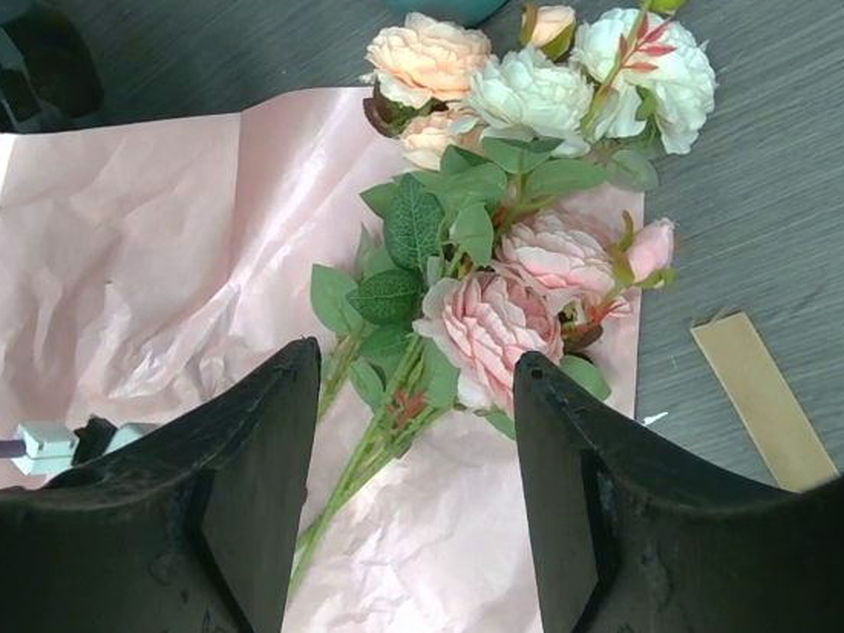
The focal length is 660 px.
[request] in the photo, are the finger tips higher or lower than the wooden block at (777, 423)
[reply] higher
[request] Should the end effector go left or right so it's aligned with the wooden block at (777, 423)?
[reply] right
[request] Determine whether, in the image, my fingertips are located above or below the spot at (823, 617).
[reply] above
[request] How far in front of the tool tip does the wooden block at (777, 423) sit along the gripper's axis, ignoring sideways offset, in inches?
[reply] 2.6
